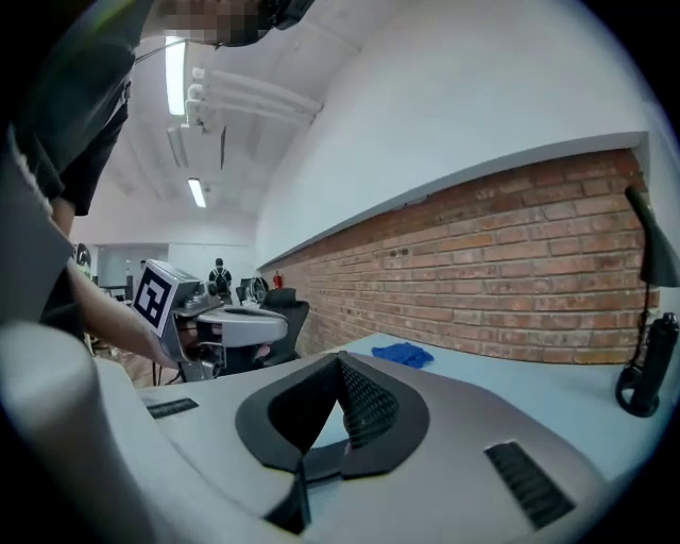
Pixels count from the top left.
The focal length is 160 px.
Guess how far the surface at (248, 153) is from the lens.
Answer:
It's roughly 78.9 inches from the lens.
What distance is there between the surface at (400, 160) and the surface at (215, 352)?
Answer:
Straight line: 32.9 inches.
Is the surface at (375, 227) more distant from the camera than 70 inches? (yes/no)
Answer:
No
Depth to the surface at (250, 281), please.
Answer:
Its depth is about 91.5 inches.
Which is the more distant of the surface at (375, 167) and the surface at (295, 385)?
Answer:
The more distant is the surface at (375, 167).
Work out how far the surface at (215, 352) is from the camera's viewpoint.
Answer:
Estimated at 5.8 inches.
